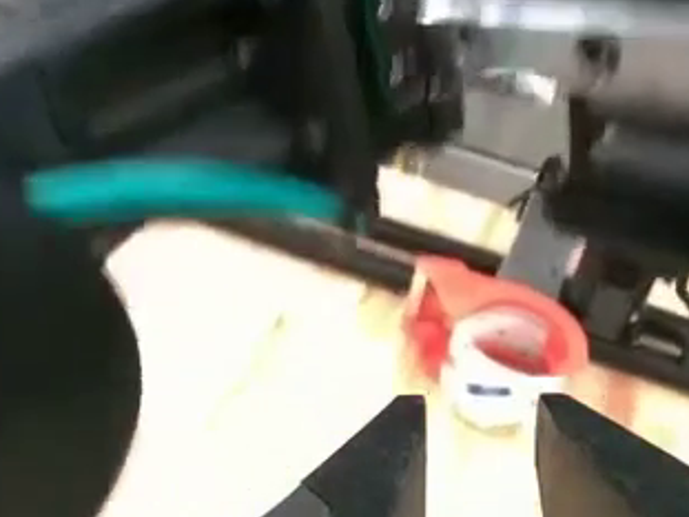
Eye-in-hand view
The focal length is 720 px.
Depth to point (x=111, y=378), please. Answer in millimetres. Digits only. 94
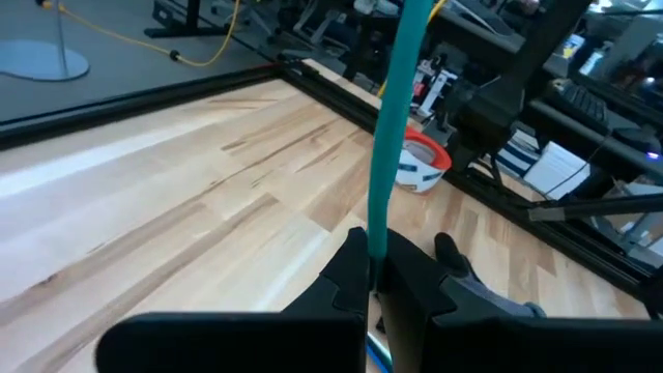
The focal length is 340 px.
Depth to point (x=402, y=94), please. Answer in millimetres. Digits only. 75
